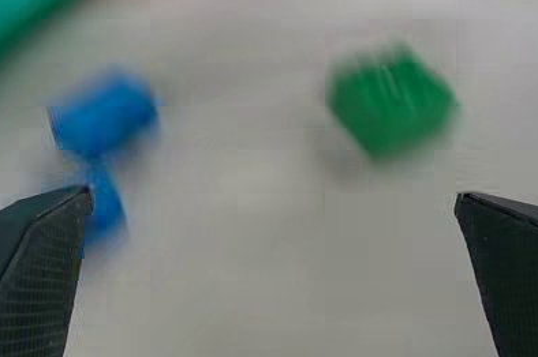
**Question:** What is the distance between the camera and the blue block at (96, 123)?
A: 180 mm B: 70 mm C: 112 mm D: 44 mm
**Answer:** A

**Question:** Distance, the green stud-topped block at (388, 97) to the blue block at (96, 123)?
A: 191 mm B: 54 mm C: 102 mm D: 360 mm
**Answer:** C

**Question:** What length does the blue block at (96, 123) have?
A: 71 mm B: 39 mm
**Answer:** B

